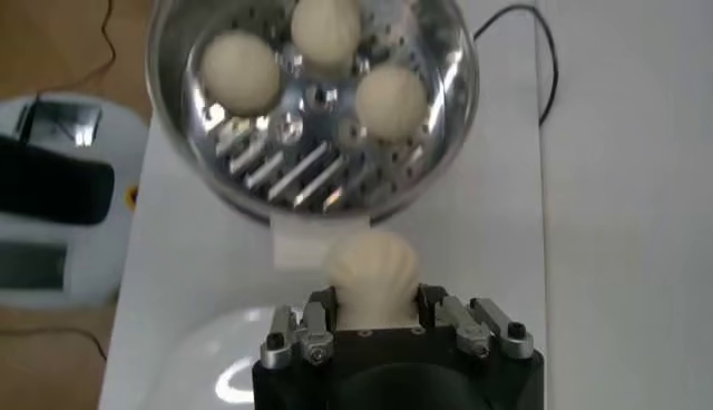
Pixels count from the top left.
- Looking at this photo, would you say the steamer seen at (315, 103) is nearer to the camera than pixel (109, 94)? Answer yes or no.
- yes
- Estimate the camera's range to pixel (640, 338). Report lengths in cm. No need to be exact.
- 56 cm
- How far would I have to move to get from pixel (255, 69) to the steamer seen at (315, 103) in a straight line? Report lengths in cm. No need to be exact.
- 7 cm
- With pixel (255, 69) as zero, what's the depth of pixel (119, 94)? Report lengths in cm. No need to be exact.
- 91 cm
